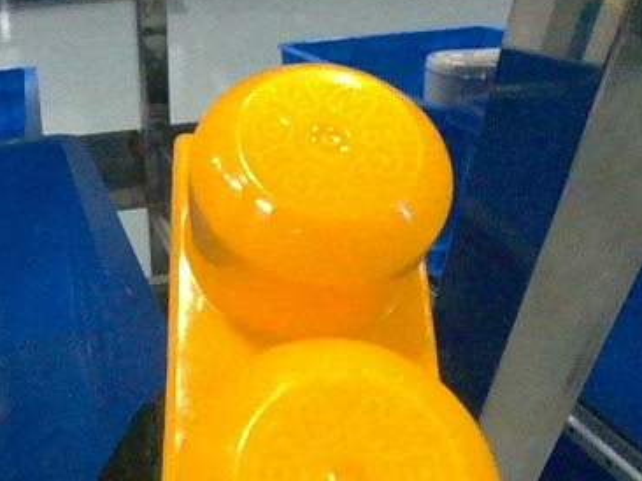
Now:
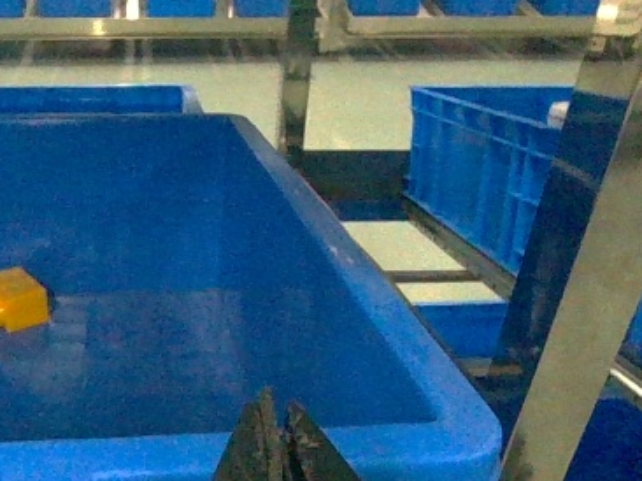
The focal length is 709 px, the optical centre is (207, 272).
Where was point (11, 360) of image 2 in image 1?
out of view
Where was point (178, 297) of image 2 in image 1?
[32, 355]
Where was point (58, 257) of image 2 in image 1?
out of view
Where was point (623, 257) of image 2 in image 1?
[544, 404]
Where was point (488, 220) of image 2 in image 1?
hidden
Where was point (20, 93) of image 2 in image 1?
out of view
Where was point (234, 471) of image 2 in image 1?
on the gripper
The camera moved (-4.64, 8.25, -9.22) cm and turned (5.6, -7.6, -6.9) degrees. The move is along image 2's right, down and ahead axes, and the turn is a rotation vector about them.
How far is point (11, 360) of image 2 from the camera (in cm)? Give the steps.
Match in image 1: out of view, so can't triangulate
Depth by eye ≈ 55.7 cm
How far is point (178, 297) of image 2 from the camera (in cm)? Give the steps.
Match in image 1: (32, 355)
Lens distortion: small
With the camera's turn undone = (32, 355) rotated by (-5.6, 7.6, 6.9) degrees = (114, 407)
Disparity in y = 407 - 297 = 110 px
Pixels from centre = 407 - 272 = 135 px
Depth = (focal length * move down - pixels from centre * move ahead) / disparity = (709 * 8.25 - 135 * (-9.22)) / 110 = (5849.25 - (-1244.7)) / 110 = 7093.95 / 110 = 64.5 cm
